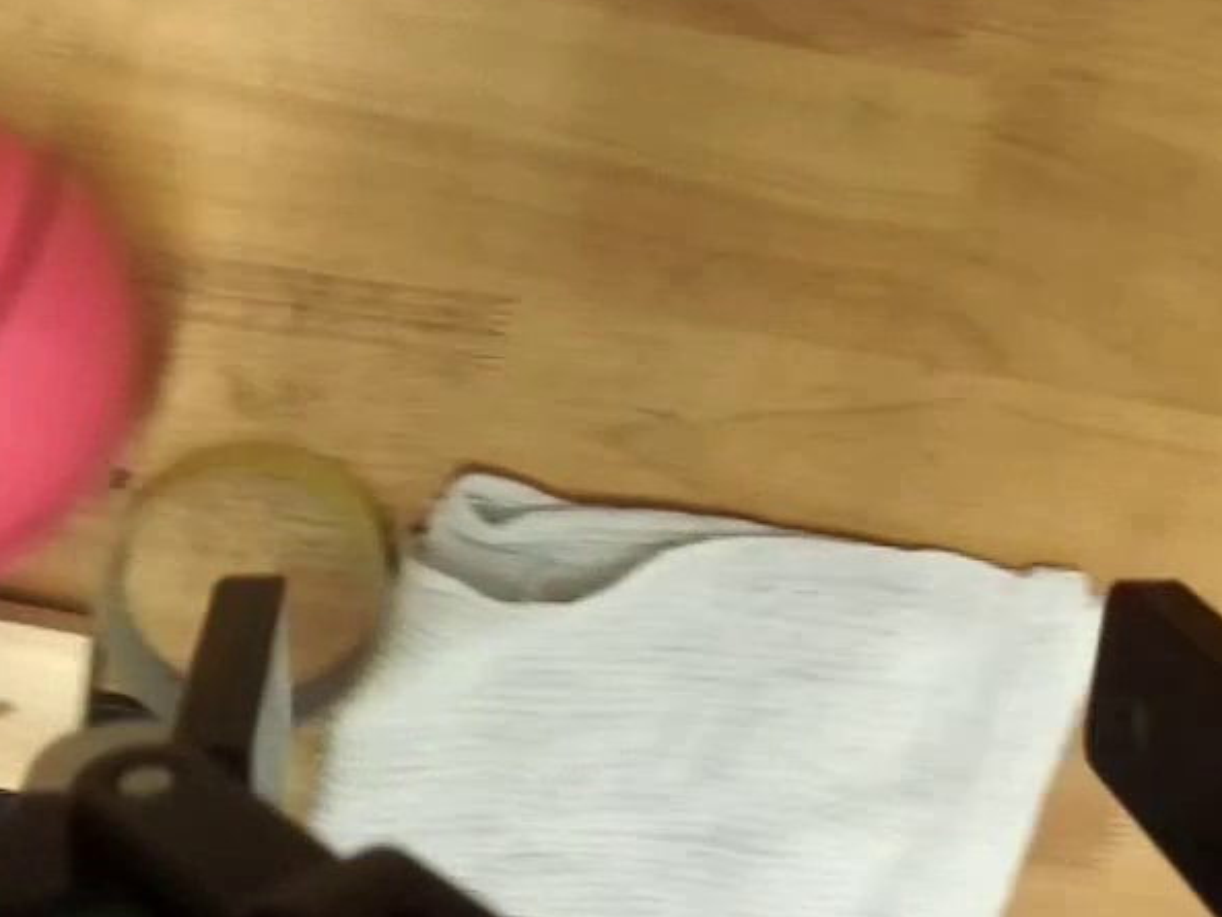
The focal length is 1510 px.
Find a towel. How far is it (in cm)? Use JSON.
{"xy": [736, 744], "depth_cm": 44.7}
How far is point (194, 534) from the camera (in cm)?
43.6
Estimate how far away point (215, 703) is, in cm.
12.9
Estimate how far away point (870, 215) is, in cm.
40.7
